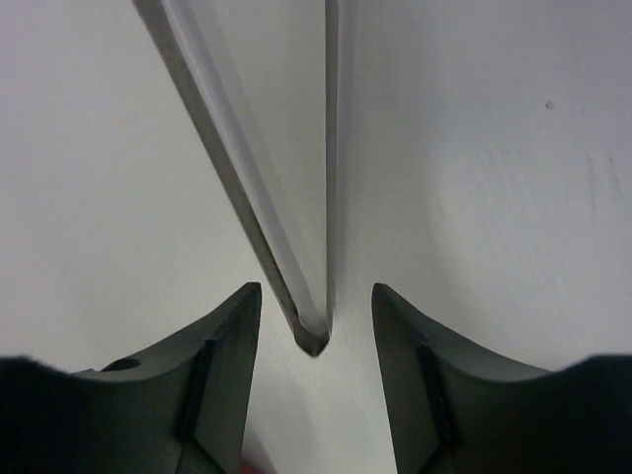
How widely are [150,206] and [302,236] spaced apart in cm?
9.9

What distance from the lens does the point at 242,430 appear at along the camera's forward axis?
4.59 inches

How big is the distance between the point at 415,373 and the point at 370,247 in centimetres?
14.8

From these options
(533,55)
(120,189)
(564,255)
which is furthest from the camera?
(120,189)

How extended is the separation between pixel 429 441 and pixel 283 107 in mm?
186

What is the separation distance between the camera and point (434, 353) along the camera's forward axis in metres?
0.081

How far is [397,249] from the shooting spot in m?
0.228

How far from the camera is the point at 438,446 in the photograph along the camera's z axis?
0.225ft

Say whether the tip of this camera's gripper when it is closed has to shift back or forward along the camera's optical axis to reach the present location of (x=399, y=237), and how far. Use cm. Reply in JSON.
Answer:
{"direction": "forward", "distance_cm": 7.7}

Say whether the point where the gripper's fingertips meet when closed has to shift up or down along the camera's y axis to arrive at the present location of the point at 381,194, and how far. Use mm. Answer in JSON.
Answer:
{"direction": "up", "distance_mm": 46}

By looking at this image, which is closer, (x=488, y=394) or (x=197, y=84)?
(x=488, y=394)

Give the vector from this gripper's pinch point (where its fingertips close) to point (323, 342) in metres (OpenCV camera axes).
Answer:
(0.004, 0.046, 0.103)

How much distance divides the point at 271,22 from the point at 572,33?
0.495 ft

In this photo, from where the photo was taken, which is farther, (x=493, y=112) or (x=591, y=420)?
(x=493, y=112)

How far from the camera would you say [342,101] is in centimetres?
21.0

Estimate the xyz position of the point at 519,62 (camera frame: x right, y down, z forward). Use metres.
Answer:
(0.101, -0.090, 0.193)

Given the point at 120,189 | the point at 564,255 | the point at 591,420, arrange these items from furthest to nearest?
1. the point at 120,189
2. the point at 564,255
3. the point at 591,420

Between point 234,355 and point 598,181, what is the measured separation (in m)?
0.207

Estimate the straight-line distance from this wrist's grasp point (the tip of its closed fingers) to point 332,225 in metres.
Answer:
0.086

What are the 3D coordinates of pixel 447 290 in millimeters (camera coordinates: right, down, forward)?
(76, 30, 230)

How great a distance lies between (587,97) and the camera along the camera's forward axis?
19.2 centimetres

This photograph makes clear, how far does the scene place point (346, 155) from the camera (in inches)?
8.57

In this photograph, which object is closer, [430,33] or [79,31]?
[430,33]

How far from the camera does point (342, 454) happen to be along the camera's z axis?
27.4 cm

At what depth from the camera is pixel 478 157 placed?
208 mm

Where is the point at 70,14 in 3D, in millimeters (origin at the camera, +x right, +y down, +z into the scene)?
(-143, -130, 219)

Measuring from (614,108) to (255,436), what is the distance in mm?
301
